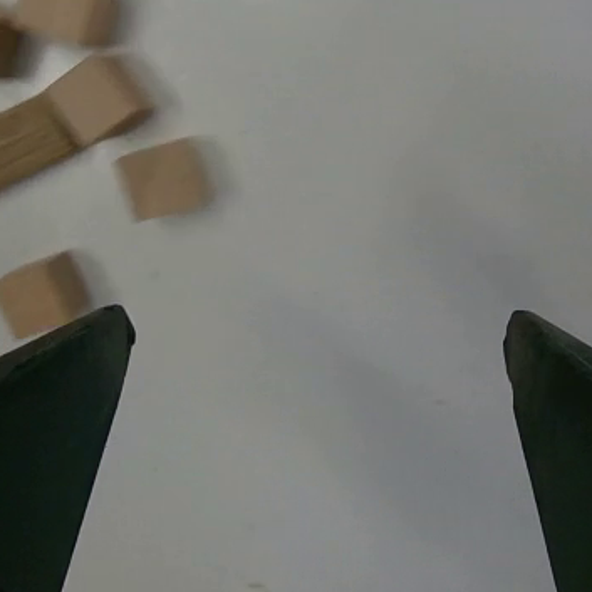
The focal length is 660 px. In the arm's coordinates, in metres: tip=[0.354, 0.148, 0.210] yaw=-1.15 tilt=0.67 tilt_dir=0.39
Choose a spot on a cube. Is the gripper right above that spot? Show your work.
Cube: pixel (41, 296)
Where the gripper would land: (323, 199)
Error right in the image ≈ -0.142 m
Error up in the image ≈ -0.045 m
Image right, in the arm's axes = (cos(yaw), sin(yaw)) = (cos(-1.15), sin(-1.15)) = (0.408, -0.913)
Image up, in the arm's axes = (-sin(yaw), cos(yaw)) = (0.913, 0.408)
Move = error right × image right + error up × image up = -0.142 × (0.408, -0.913) + (-0.045) × (0.913, 0.408) = (-0.099, 0.111) m
New position = tip + move = (0.354, 0.148) + (-0.099, 0.111) = (0.255, 0.259) m
Length of the move = √((-0.099)² + 0.111²) = 0.149 m
Lined up (within 0.02 m)? 0.149 ≥ 0.02, so no
